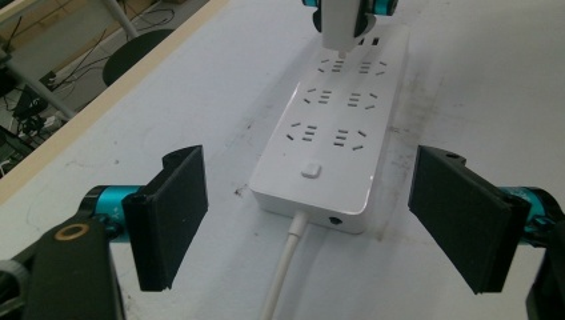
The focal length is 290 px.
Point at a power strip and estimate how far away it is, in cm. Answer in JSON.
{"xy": [312, 178], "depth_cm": 20.3}
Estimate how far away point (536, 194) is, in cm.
7.6
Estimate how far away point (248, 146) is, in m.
0.278
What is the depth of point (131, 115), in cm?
35.6
